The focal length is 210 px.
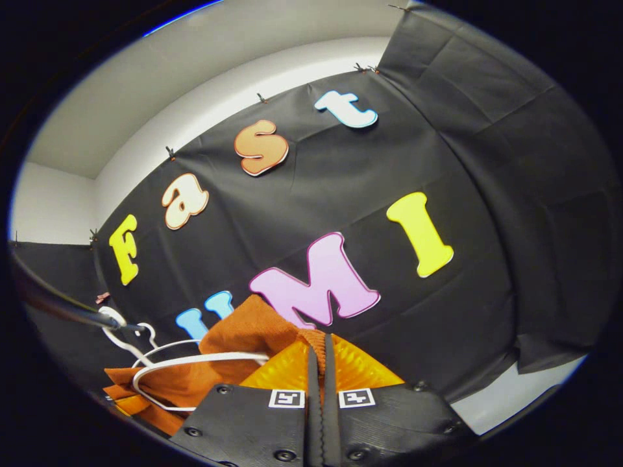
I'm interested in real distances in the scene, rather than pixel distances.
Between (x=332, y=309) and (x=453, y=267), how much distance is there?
0.437m

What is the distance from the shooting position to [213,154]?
741mm

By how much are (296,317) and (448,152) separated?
35.64 inches

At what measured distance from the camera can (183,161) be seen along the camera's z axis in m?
0.751

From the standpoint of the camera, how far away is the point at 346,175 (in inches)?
26.53

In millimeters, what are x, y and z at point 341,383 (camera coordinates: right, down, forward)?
(14, 84, 77)

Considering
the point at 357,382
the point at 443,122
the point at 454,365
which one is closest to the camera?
the point at 357,382

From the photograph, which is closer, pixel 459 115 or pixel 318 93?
pixel 459 115

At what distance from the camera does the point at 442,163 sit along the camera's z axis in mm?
648

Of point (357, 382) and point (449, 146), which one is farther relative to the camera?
point (449, 146)

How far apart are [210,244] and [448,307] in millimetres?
860

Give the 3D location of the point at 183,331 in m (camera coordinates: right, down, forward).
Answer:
(-0.511, 0.433, 0.621)

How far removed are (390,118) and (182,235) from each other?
0.993 m

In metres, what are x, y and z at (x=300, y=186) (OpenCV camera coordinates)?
(-0.037, -0.179, 0.682)

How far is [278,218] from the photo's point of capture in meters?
0.659

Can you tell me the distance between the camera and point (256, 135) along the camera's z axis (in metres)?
0.735

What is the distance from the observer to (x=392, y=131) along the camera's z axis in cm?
69.5

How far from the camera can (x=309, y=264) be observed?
2.031 feet

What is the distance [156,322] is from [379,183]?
1104 mm

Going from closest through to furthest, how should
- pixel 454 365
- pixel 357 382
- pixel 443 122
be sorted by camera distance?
pixel 357 382, pixel 454 365, pixel 443 122

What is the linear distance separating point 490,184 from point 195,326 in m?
1.287

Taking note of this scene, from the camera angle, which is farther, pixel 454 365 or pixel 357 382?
pixel 454 365

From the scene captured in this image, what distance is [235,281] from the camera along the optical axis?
63.7cm
